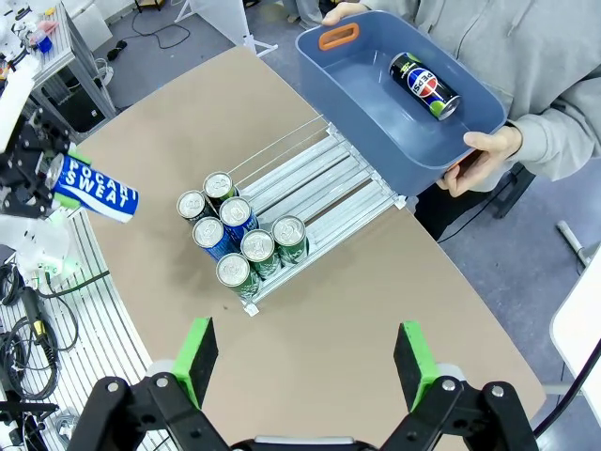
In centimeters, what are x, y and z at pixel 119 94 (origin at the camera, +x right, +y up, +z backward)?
(-125.3, 97.1, -198.4)

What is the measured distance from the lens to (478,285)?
4.874 ft

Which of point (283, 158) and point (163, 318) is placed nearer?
point (163, 318)

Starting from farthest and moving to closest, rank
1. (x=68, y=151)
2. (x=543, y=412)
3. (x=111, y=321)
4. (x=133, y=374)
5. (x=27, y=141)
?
(x=543, y=412)
(x=111, y=321)
(x=133, y=374)
(x=68, y=151)
(x=27, y=141)

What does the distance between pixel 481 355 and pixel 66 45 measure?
204.9 cm

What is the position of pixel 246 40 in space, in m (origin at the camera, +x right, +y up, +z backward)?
(-0.324, 1.173, -1.809)

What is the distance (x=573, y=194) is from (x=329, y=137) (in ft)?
6.107

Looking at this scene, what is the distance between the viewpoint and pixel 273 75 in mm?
819

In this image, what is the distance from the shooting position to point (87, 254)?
0.816 meters

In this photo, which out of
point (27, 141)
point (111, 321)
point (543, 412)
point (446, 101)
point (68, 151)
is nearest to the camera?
point (27, 141)

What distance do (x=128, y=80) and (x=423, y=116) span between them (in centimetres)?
227.5

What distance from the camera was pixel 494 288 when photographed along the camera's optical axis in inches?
57.97

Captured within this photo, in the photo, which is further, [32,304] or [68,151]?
[32,304]

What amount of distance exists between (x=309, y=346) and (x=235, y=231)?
245 millimetres

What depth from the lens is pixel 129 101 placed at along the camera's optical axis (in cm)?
194.3

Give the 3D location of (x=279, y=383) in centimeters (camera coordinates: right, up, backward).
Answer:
(-3.7, -26.9, -56.8)

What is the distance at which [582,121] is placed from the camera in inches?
15.50

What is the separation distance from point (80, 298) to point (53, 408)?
1.031 feet

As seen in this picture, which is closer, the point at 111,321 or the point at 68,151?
the point at 68,151

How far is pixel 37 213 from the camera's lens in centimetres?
30.3

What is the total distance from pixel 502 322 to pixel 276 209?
136.7 centimetres

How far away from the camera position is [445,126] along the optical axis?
19.68 inches

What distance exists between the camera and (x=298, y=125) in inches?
29.78
